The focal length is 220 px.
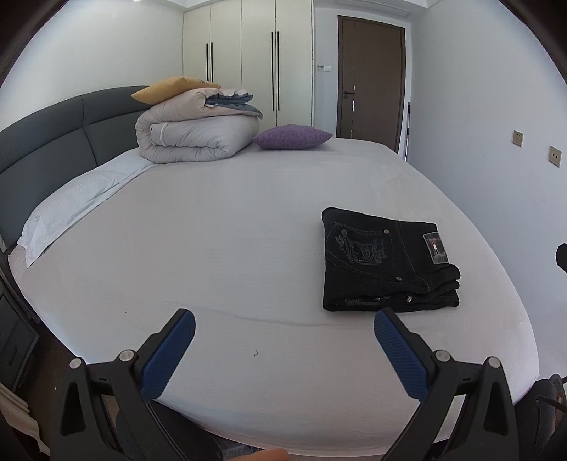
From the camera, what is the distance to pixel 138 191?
0.76m

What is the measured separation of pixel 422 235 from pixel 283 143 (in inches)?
36.46

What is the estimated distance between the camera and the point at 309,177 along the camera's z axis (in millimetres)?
757

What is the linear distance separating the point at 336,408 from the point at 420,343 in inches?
7.24

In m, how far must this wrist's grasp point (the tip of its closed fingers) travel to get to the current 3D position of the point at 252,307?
0.20

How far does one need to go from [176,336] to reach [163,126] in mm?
1246

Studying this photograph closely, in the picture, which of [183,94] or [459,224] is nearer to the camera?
[459,224]

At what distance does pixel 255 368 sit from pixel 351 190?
59.1cm

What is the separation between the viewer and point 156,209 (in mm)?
606

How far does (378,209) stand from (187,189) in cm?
62.8

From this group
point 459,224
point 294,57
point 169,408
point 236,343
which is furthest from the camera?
point 294,57

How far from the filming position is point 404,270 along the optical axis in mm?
335

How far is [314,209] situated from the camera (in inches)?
21.91

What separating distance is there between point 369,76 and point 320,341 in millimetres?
3238

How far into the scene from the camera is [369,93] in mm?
2288

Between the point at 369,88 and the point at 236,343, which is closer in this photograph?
the point at 236,343

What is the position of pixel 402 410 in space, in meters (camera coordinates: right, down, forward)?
(0.140, 0.194, 0.170)

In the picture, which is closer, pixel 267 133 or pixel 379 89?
pixel 267 133

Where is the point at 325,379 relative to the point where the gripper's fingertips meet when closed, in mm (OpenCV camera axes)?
(51, 126, 89)

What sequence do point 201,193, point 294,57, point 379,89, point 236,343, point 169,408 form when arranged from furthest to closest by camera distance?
point 379,89, point 294,57, point 201,193, point 236,343, point 169,408

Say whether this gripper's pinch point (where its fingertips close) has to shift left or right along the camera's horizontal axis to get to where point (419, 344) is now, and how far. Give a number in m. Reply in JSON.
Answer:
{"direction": "right", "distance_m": 0.057}

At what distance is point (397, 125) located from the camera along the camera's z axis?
2465 millimetres

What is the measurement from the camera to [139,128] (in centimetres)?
99.2

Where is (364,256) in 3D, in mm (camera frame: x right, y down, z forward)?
(146, 20, 369)

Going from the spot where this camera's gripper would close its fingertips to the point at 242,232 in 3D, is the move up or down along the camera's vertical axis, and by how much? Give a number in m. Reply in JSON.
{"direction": "up", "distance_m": 0.062}

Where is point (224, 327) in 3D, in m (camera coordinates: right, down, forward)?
(-0.082, 0.116, 0.283)

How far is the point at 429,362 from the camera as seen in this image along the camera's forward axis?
0.06 m
